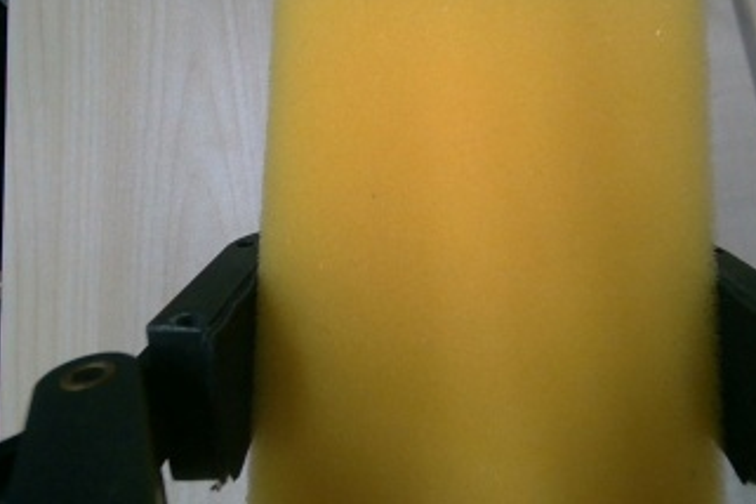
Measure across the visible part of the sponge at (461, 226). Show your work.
True size: about 6.5 cm
Edges: (262, 226), (710, 226)
Size in pixels = 710 - 262 = 448 px
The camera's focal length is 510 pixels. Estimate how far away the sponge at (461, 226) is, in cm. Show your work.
Depth = focal length * true size / size in pixels = 510 * 6.5 / 448 = 7.4 cm
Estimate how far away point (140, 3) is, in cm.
18.6
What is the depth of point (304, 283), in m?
0.072
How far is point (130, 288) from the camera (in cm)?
16.6
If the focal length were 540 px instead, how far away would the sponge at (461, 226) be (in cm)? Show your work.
Depth = focal length * true size / size in pixels = 540 * 6.5 / 448 = 7.8 cm
